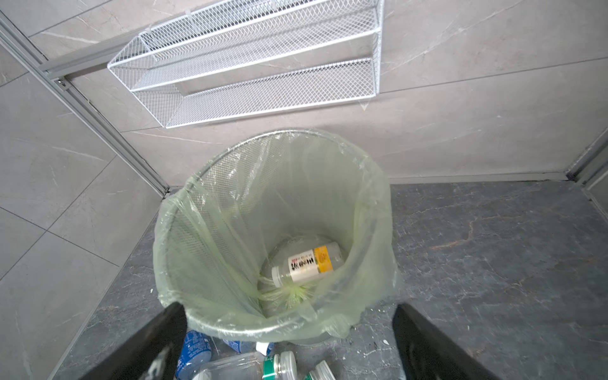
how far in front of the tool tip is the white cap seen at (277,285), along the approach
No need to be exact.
Roughly 25 cm.
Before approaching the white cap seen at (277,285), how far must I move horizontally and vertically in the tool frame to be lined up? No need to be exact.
Left: 2 cm, down: 28 cm.
